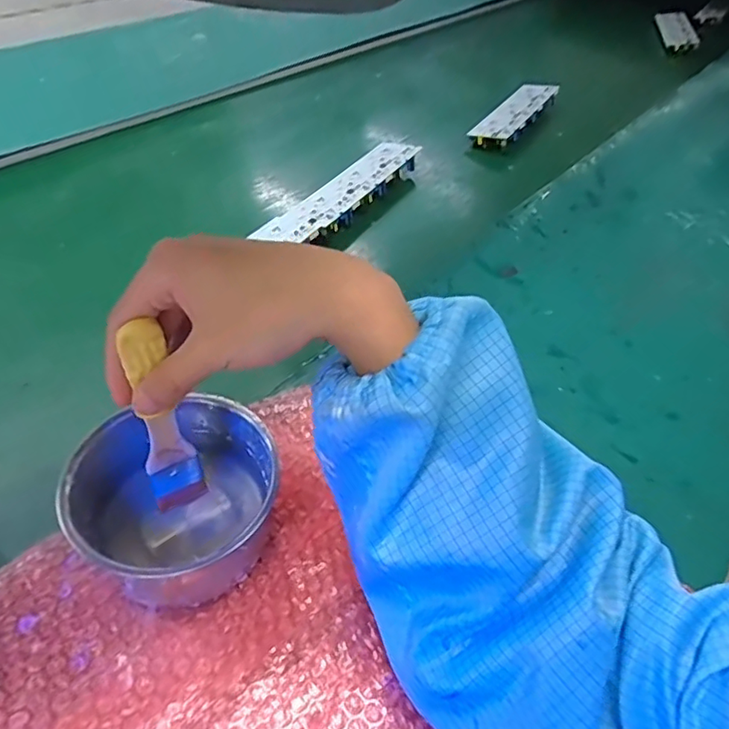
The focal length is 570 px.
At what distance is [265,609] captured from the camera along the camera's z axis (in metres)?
0.346

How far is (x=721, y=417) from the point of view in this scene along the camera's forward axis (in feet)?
1.680

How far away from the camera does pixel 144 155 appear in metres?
0.745

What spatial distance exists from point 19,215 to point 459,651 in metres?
0.647

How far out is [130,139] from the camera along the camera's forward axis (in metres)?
0.775

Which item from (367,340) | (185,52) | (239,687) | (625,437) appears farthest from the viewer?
(185,52)

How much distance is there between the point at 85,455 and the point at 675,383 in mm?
497

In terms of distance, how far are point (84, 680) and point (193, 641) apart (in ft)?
0.191

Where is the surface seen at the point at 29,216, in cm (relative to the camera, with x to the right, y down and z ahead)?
(-38.1, -16.8, 64.4)

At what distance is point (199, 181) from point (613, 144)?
1.945 ft

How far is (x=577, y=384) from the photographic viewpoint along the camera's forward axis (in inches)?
20.37

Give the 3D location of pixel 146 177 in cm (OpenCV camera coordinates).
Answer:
(-27.3, -23.4, 71.0)

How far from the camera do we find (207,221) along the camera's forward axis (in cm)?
66.5

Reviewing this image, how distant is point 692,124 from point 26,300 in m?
1.008

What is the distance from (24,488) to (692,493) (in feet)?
1.666

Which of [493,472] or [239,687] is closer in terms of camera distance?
[493,472]

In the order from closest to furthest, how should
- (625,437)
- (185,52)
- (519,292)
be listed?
(625,437) < (519,292) < (185,52)

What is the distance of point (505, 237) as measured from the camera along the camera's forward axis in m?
0.644

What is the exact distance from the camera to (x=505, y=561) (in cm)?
25.3

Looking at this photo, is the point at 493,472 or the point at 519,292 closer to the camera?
the point at 493,472

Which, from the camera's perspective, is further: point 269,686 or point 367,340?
point 269,686

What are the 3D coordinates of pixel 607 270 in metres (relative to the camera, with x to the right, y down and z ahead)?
(0.270, -0.104, 0.631)

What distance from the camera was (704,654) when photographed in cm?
24.6
